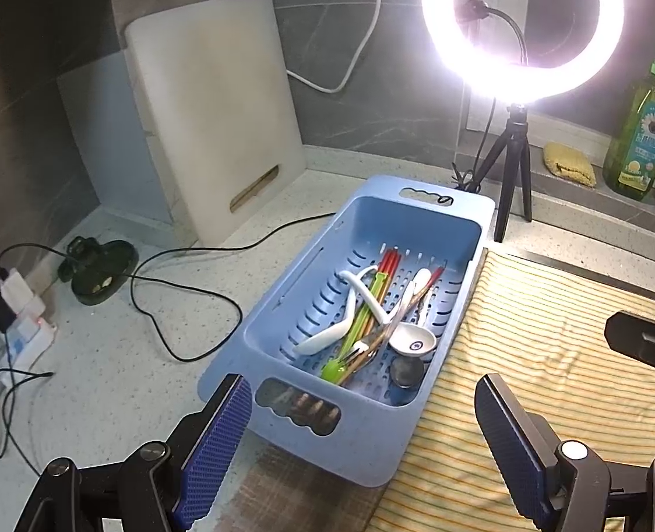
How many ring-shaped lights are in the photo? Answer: There is one ring-shaped light.
Say the depth of the tripod at (511, 165). In metres, please. Answer: 0.447 m.
Given 0.2 m, is the white ladle-spoon at (414, 341) nearer the camera than that? Answer yes or no. Answer: No.
Estimate the real-world distance between point (370, 451) and the tripod at (511, 165). In metres, please. Answer: 0.423 m.
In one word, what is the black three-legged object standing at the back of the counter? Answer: Tripod
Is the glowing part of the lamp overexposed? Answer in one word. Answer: Yes
What's the as-the-crow-flies distance from the blue slotted basket at (306, 298) to point (371, 439)? In metres, please. Answer: 0.201 m.
